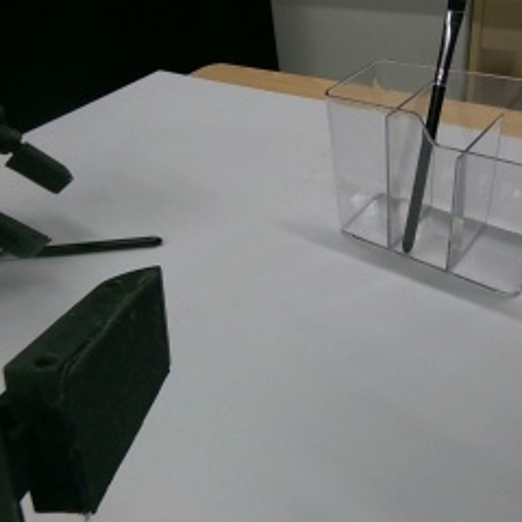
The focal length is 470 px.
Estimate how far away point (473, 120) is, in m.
0.281
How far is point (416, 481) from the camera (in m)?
0.200
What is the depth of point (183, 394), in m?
0.247
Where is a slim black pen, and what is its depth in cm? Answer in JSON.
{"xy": [440, 70], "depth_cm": 27.1}
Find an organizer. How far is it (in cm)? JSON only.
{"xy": [381, 125], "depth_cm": 25.6}
